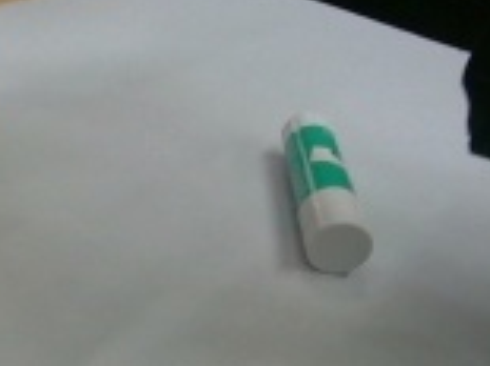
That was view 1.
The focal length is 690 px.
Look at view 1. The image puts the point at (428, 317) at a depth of 27.5 cm.
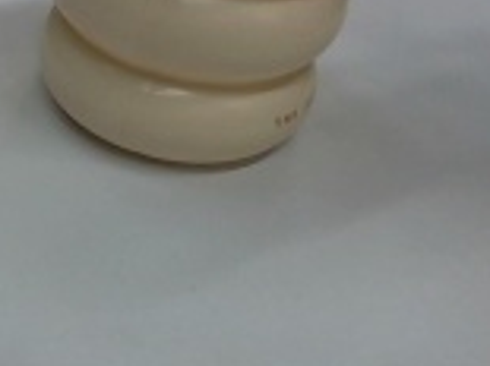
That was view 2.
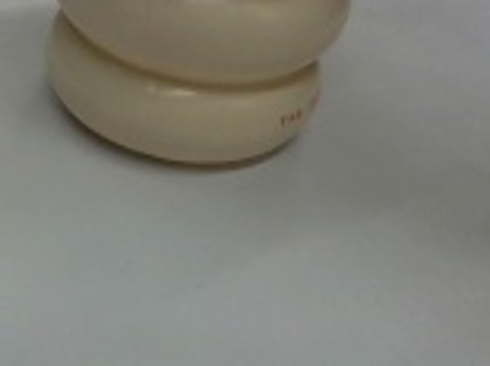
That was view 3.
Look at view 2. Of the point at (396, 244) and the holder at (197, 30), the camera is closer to the holder at (197, 30).
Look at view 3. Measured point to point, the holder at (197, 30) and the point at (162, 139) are 4.0 cm apart.
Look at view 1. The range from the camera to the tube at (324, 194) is 29.0 cm.
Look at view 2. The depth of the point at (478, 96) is 34.2 cm.
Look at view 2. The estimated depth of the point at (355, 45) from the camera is 35.2 cm.
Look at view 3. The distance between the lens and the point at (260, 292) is 20.7 cm.
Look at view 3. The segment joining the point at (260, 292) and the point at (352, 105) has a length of 12.6 cm.
